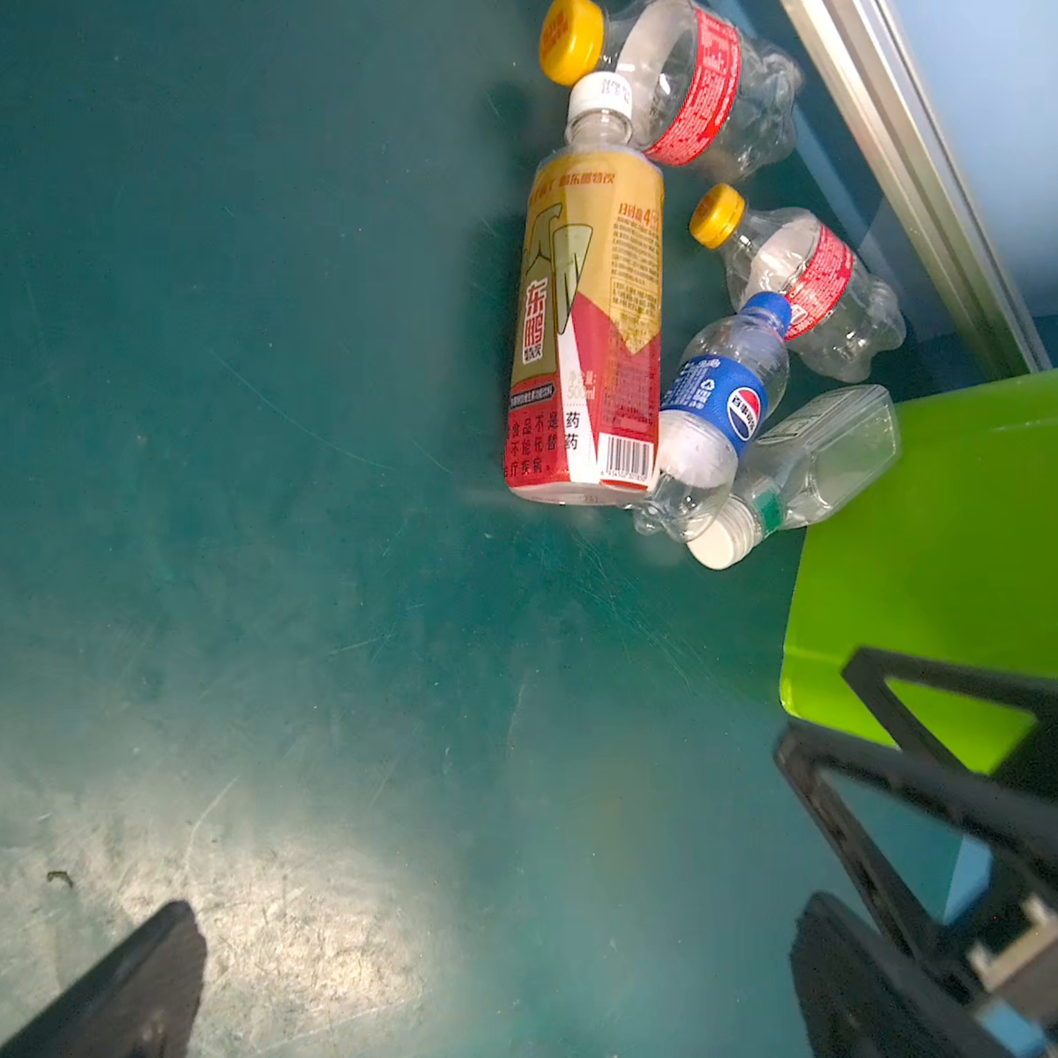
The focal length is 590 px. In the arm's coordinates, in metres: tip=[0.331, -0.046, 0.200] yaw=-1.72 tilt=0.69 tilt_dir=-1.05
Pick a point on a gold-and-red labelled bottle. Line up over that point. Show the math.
Gold-and-red labelled bottle: at (586, 329)
Where the gripper would land: (253, 664)
Gap right in the picture ~ 0.125 m
Gap up in the picture ~ 0.133 m
Picture right, in the arm's axes = (cos(yaw), sin(yaw)) = (cos(-1.72), sin(-1.72)) = (-0.149, -0.989)
Picture up, in the arm's axes = (-sin(yaw), cos(yaw)) = (0.989, -0.149)
Move = gap right * picture right + gap up * picture up = 0.125 * (-0.149, -0.989) + 0.133 * (0.989, -0.149) = (0.113, -0.143) m
New position = tip + move = (0.331, -0.046) + (0.113, -0.143) = (0.444, -0.189) m
Distance to move = sqrt(0.113**2 + (-0.143)**2) = 0.182 m
Lined up already (within 0.02 m)? 0.182 >= 0.02, so no
